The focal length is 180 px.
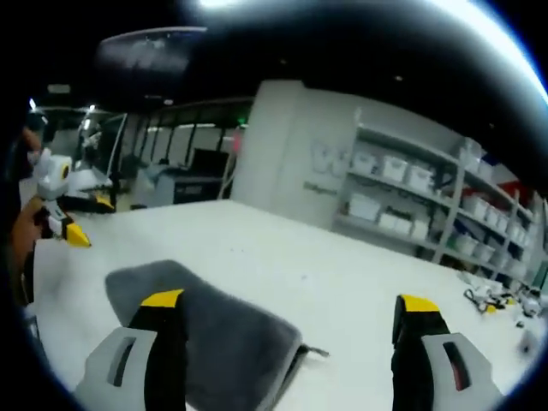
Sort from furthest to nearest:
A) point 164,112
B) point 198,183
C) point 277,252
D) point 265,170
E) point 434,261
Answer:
point 164,112
point 265,170
point 198,183
point 434,261
point 277,252

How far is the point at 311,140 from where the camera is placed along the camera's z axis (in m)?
2.663

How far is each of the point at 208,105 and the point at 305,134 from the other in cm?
279.1

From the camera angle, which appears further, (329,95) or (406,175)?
(329,95)

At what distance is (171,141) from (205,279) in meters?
5.195

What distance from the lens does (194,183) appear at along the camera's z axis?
7.534 ft

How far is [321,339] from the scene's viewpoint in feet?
0.861

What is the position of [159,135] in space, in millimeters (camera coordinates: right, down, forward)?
(-3727, -2343, 4135)

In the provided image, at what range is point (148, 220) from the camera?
21.22 inches

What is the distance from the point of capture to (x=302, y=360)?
0.198 m

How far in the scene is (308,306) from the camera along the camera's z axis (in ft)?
1.167

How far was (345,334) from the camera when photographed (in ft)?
0.918

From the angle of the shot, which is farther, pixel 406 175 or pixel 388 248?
pixel 388 248

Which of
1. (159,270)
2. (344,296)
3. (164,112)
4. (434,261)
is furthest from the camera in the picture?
(164,112)

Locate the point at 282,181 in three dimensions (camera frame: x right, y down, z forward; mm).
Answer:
(-30, -507, 2867)

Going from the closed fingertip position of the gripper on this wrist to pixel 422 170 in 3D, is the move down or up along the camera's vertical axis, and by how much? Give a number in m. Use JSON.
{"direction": "up", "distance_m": 0.560}

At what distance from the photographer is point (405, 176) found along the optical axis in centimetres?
180.1

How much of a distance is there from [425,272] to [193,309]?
3.138ft

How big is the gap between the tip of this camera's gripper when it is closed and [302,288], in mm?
323

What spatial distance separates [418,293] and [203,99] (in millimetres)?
5181

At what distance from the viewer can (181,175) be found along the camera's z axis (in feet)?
7.012

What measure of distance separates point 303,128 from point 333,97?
760mm

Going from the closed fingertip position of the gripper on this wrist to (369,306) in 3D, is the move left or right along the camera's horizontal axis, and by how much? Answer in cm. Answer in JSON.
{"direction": "right", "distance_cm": 20.5}

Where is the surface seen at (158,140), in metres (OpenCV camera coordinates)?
(-3.748, -2.186, 4.166)

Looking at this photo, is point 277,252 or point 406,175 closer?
point 277,252

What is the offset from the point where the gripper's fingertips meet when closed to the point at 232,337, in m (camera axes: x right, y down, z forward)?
(-0.082, 0.115, 0.073)

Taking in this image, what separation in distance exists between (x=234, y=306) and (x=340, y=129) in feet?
9.336
